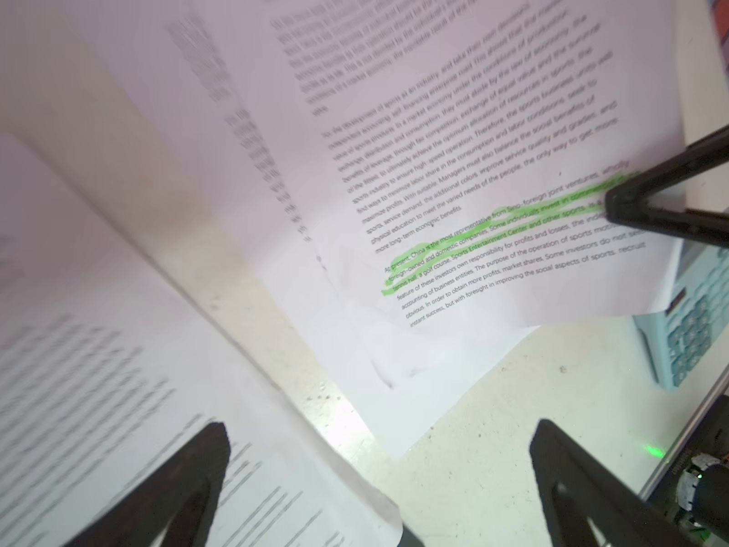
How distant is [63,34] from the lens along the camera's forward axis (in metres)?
0.14

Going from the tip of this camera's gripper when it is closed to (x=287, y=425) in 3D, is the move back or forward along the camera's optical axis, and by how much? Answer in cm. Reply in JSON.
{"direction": "forward", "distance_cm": 9.0}

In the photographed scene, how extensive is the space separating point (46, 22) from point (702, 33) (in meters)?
0.48

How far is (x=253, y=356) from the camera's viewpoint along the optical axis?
0.577ft

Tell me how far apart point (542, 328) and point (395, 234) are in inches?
5.78

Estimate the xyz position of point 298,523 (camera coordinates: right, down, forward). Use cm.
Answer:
(-4.1, 14.5, 19.3)

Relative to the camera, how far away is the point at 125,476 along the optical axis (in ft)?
0.53

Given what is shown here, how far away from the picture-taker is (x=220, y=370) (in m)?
0.17

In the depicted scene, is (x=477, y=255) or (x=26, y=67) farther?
(x=477, y=255)

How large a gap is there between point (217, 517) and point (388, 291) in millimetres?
156

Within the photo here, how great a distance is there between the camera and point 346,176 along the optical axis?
17.9 cm

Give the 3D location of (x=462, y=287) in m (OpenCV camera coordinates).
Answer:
(0.068, 0.009, 0.208)

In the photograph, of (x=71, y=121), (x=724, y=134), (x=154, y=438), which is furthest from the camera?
(x=154, y=438)

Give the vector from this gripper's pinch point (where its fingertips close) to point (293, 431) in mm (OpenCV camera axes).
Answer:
(-45, 39, 92)

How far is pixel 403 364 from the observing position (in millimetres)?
205

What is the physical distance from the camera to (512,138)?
7.02 inches

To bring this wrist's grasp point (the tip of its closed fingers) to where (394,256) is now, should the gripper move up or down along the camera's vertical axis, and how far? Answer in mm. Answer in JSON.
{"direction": "up", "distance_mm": 60}

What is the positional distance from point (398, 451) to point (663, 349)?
0.832 feet

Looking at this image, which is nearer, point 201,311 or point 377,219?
point 201,311

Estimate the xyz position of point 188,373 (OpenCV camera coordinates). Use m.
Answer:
(-0.093, 0.050, 0.167)

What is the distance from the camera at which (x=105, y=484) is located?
0.525 feet

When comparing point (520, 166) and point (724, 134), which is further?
point (520, 166)

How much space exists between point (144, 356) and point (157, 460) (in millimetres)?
54

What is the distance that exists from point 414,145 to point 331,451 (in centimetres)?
18.5

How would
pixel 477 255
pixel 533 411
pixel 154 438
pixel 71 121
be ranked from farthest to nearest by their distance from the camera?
pixel 533 411
pixel 477 255
pixel 154 438
pixel 71 121

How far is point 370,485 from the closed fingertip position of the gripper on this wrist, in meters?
0.14

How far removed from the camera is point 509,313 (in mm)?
220
